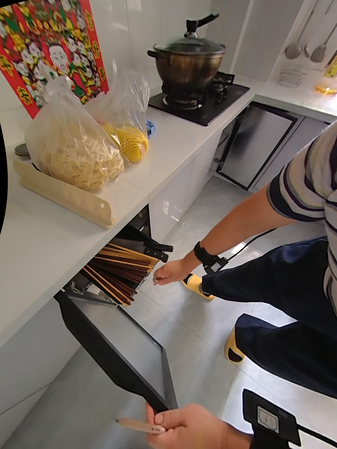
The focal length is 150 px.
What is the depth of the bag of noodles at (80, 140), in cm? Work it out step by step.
Edges: (48, 81), (116, 178)
Actual size ≈ 30.5 cm
Apparent size = sqrt((116 - 48)^2 + (178 - 81)^2) = 118 px
Distance from the camera = focal length * actual size / apparent size = 150 * 30.5 / 118 = 38.8 cm
